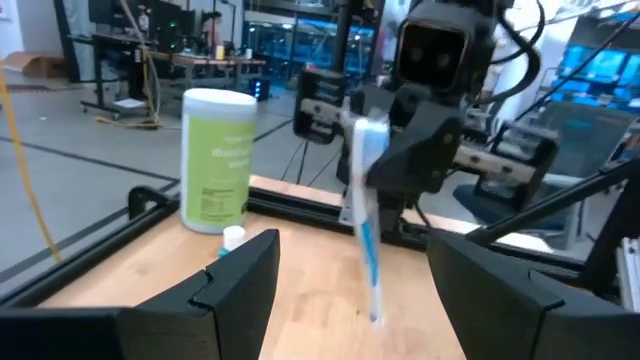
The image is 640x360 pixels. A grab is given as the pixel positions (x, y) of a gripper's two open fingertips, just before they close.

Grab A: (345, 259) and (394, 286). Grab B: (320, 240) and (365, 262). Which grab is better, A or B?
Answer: A

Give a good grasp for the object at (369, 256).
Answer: [[346, 252], [401, 297]]

